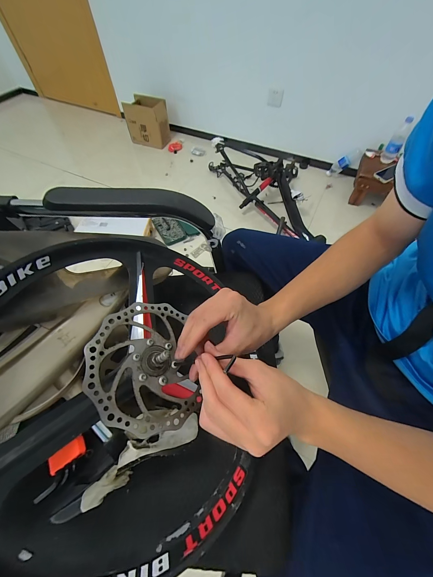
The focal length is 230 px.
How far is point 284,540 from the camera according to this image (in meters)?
0.306

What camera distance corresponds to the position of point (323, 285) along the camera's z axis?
0.328 meters

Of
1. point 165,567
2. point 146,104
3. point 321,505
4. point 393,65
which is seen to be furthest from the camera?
point 146,104

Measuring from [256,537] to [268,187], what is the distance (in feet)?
4.731

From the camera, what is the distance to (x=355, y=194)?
4.331ft

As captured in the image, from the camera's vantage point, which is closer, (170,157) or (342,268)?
(342,268)

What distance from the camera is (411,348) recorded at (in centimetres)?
35.1

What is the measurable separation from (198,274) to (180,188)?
3.940 feet

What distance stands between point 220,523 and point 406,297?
1.389 ft

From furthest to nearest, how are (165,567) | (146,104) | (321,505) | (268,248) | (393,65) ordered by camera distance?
(146,104) > (393,65) > (268,248) > (321,505) > (165,567)

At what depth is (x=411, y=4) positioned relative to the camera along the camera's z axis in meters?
0.836

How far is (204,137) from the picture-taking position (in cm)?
173.9

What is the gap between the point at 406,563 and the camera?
258 mm

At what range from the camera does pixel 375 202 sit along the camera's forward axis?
134.8 centimetres

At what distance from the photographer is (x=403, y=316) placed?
1.258ft

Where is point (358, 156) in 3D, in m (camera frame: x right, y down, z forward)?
(0.883, -0.819, 1.461)

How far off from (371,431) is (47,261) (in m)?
0.426

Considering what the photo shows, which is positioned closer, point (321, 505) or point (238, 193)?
point (321, 505)

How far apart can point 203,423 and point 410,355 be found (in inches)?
13.30

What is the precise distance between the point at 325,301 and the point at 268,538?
0.323m

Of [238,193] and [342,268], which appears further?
[238,193]

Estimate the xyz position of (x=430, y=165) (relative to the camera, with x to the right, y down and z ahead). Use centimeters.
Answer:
(21.2, -12.2, 23.3)

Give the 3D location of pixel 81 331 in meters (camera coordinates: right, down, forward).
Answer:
(-0.195, 0.062, 0.338)
